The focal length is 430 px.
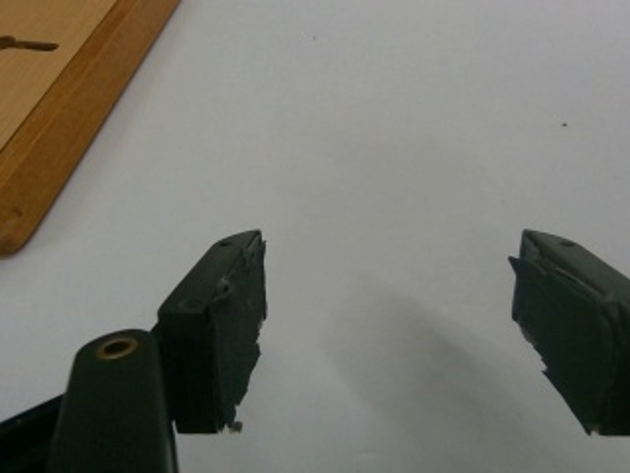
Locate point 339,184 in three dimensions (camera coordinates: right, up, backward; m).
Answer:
(0.010, 0.019, -0.160)

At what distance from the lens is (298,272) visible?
14.2 cm

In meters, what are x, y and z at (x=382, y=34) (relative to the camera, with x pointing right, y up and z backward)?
(0.033, 0.098, -0.206)

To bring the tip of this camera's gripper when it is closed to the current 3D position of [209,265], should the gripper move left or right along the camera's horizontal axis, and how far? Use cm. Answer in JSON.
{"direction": "left", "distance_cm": 3.9}

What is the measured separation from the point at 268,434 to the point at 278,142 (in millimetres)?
107

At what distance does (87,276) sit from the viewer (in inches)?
5.86

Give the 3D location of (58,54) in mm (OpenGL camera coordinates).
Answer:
(-101, 72, -179)

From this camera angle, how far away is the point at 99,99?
0.594 ft

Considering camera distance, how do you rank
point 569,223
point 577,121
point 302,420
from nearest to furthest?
1. point 302,420
2. point 569,223
3. point 577,121

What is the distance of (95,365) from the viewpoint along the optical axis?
0.063 metres

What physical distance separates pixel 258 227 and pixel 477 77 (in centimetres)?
11.8

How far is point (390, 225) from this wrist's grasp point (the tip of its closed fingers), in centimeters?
3.9

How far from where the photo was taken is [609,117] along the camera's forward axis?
6.50 inches

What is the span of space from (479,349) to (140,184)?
0.439 ft

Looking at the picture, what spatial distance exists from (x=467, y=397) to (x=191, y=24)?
214 mm

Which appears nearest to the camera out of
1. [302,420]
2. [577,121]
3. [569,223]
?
[302,420]

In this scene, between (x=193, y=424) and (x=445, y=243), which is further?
(x=445, y=243)

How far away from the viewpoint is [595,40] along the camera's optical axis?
0.191m

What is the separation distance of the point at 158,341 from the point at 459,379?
86 mm

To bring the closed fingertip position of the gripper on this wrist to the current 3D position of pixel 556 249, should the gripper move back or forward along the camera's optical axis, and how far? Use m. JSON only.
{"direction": "back", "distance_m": 0.030}

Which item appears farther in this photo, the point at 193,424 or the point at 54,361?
the point at 54,361

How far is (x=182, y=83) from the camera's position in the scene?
19.7 cm

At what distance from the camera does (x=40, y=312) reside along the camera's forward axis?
5.65 inches

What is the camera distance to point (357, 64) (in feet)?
0.640

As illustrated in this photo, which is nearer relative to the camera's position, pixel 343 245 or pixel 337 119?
pixel 343 245

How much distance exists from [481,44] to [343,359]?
0.162 meters

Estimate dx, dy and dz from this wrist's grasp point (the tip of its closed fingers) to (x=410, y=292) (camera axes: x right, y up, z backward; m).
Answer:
(0.011, -0.011, -0.023)
